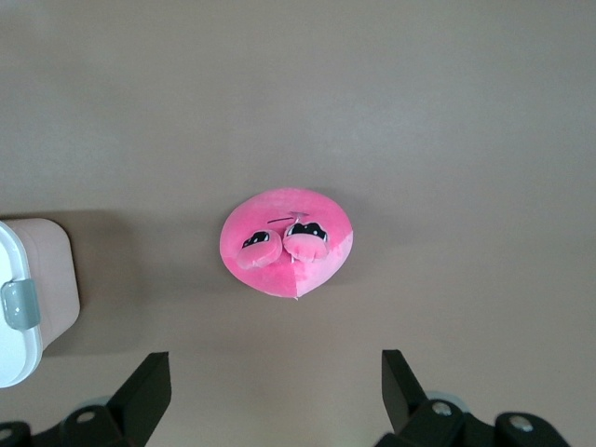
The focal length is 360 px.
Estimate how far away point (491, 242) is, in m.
0.59
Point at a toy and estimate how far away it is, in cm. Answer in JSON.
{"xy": [286, 239], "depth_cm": 42.1}
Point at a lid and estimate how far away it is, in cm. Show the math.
Position in the image: (21, 348)
Endpoints: (21, 243), (21, 381)
Apparent size = 381 - 243 = 138 px
True size ≈ 18.9 cm
Depth = focal length × true size / apparent size = 360 × 18.9 / 138 = 49.3 cm
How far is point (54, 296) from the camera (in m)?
0.53
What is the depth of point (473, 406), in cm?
63.5
